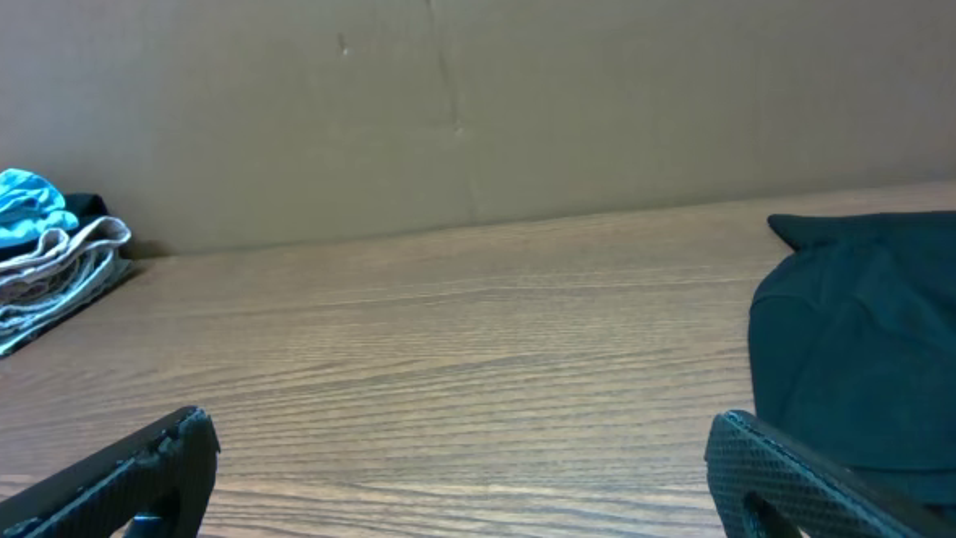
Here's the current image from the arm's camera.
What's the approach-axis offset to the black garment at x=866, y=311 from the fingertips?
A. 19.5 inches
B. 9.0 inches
B
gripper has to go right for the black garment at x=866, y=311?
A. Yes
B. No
A
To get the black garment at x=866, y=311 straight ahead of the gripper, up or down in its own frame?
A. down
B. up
A
